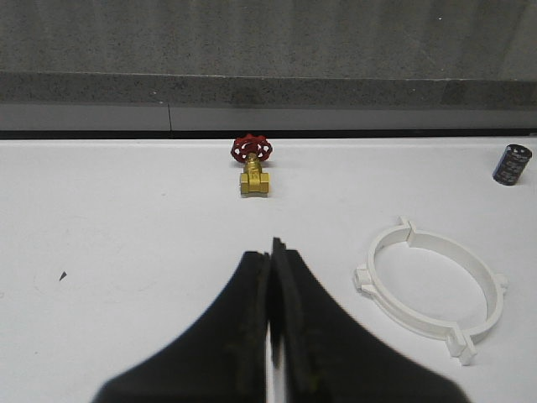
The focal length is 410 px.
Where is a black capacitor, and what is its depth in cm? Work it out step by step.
Pixel: (515, 157)
Edge pixels: (502, 184), (521, 146)
Span in pixels = sqrt((521 - 502)**2 + (184 - 146)**2) = 42 px
Real span ~ 5.3 cm
Depth = focal length * real span / span in pixels = 410 * 5.3 / 42 = 51.7 cm
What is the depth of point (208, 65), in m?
0.538
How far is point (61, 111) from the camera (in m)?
0.543
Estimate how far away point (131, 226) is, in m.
0.444
